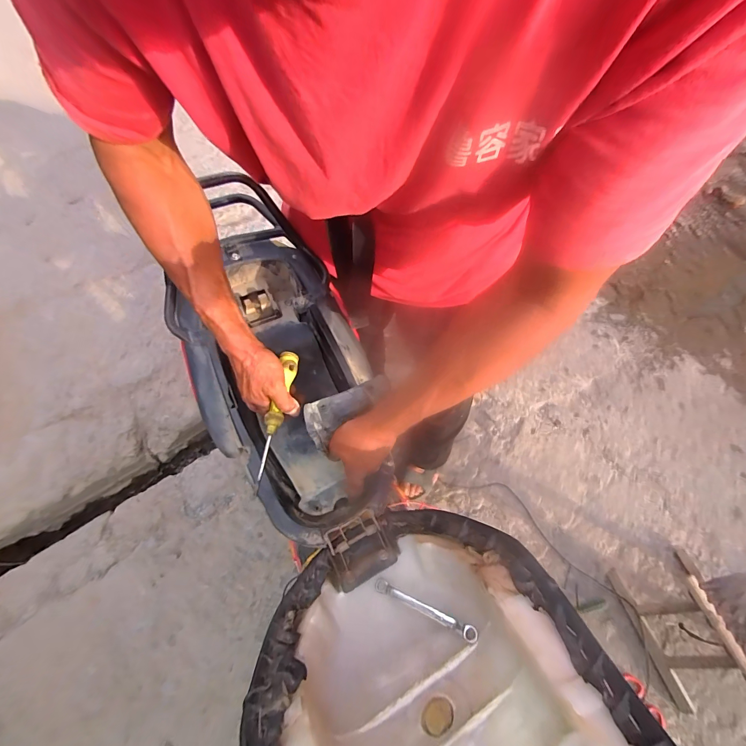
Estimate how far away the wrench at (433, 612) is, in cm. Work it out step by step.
Edge pixels: (376, 580), (477, 638)
Physical size parallel to the image plane ~ 13.3 cm
Size in the image = sqrt((477 - 376)**2 + (638 - 580)**2) = 116 px
Focal length ~ 330 px
Depth = focal length * physical size / size in the image = 330 * 13.3 / 116 = 37.8 cm
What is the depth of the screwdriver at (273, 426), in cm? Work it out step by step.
Edge pixels: (291, 351), (257, 487)
Physical size parallel to the image plane ~ 19.5 cm
Size in the image = sqrt((291 - 257)**2 + (487 - 351)**2) = 140 px
Depth = focal length * physical size / size in the image = 330 * 19.5 / 140 = 46.0 cm
